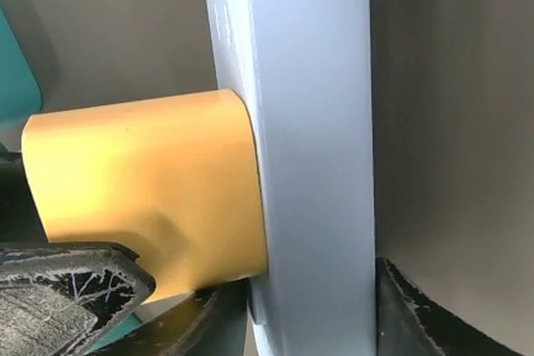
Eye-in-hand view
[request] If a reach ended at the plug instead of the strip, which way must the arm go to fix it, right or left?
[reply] right
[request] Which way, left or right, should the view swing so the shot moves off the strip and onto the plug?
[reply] left
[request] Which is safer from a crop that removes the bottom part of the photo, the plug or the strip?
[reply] the strip
